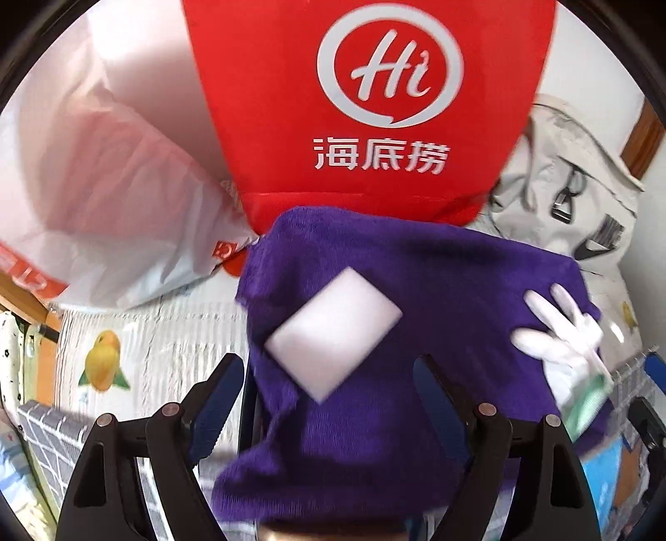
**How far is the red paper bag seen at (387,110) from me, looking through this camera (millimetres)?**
approximately 126 mm

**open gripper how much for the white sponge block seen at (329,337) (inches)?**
approximately 2.0 in

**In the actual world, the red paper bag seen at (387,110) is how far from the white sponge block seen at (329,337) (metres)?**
approximately 0.147 m

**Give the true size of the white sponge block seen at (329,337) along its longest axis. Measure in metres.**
approximately 0.080 m

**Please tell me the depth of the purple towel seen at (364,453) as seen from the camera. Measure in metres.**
approximately 0.147 m

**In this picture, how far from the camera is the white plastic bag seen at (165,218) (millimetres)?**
approximately 151 mm

